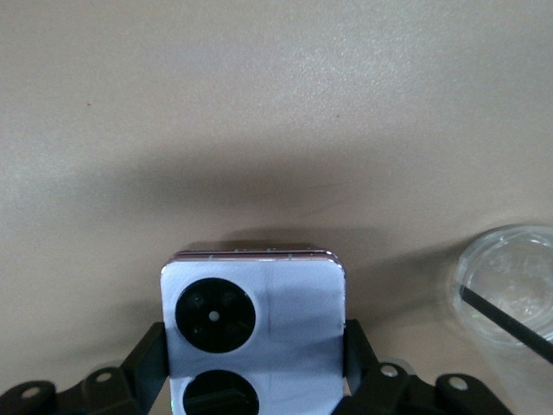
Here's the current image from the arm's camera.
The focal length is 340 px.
the phone @ (252, 310) → the spot at (334, 316) length	31 mm.
distance between the spot at (155, 225) and the spot at (301, 143)	79 mm.
distance from camera to the spot at (194, 335)	127 mm.
the phone @ (252, 310) z distance from camera	126 mm.
farther of the spot at (301, 143) and the spot at (204, 332)	The spot at (301, 143).
the spot at (336, 32) camera range	137 mm.
depth reading for the spot at (334, 316)	127 mm.
camera-to-spot at (196, 132) distance	149 mm.
